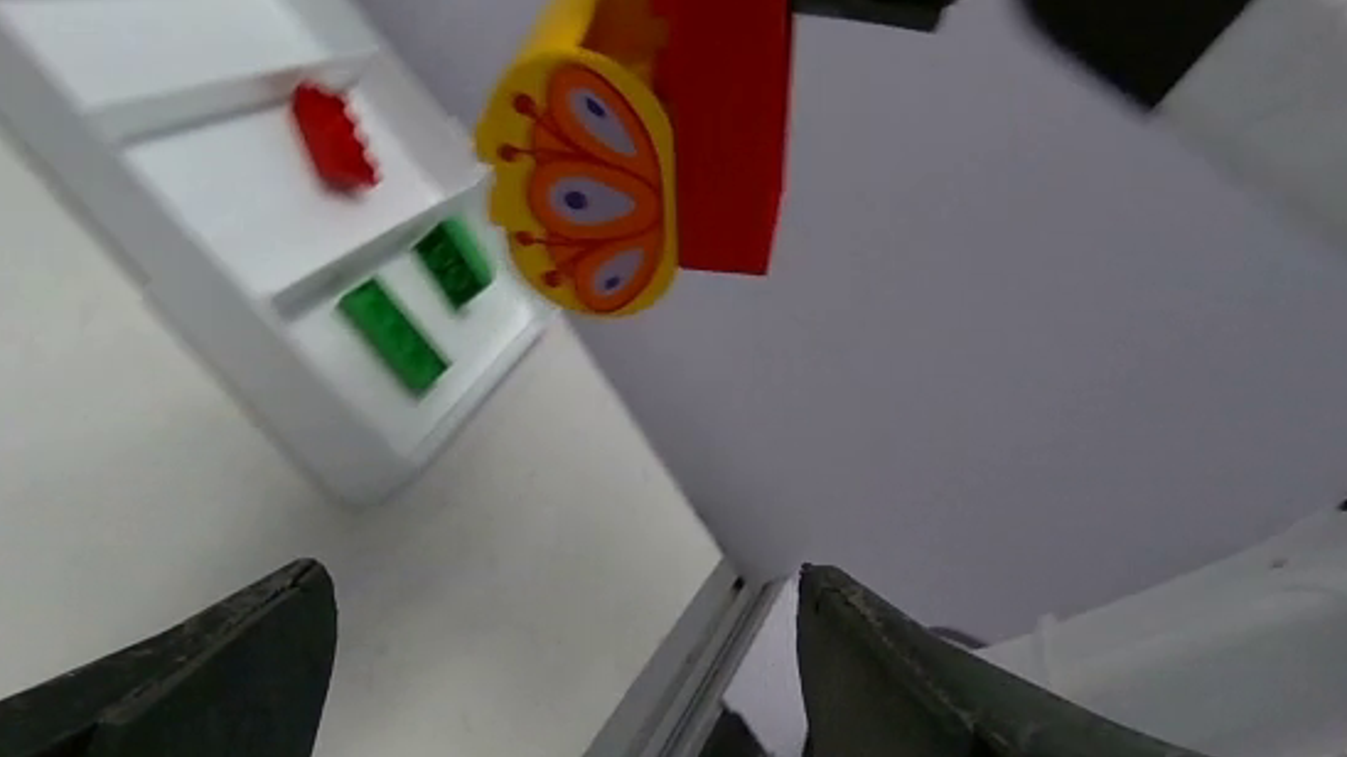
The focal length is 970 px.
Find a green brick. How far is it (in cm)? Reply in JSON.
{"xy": [365, 305], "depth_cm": 50.9}
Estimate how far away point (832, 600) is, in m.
0.126
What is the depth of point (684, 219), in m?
0.199
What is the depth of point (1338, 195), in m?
0.289
